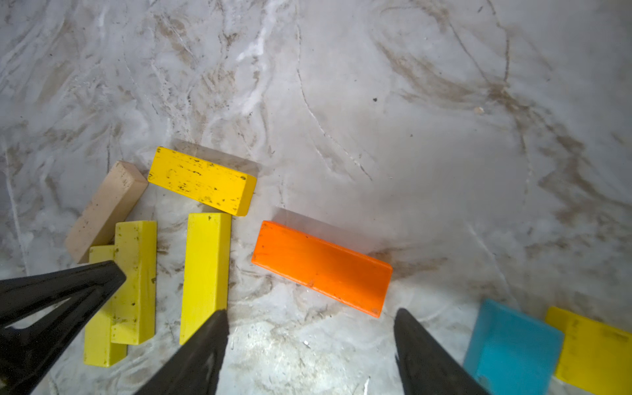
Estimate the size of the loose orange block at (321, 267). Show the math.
Real span ≈ 8.8 cm
Opposite edges: (256, 243), (386, 292)
Apparent span = √((386 − 256)² + (292 − 243)²) = 139 px
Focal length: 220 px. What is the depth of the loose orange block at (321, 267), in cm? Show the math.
Distance from the camera = focal length × real span / apparent span = 220 × 8.8 / 139 = 13.9 cm
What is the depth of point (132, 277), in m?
0.179
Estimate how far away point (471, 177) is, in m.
0.137
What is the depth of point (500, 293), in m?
0.127
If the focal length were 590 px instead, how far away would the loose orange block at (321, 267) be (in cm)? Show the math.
Distance from the camera = focal length × real span / apparent span = 590 × 8.8 / 139 = 37.4 cm
